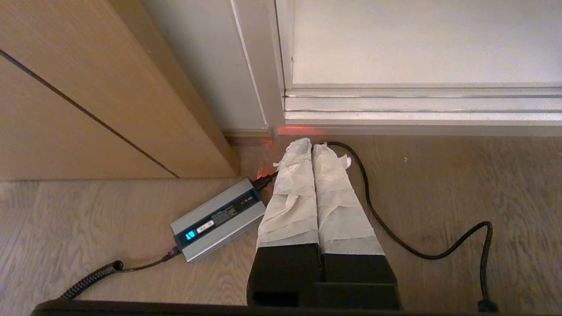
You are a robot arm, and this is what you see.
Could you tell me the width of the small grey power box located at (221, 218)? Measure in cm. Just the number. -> 10.5
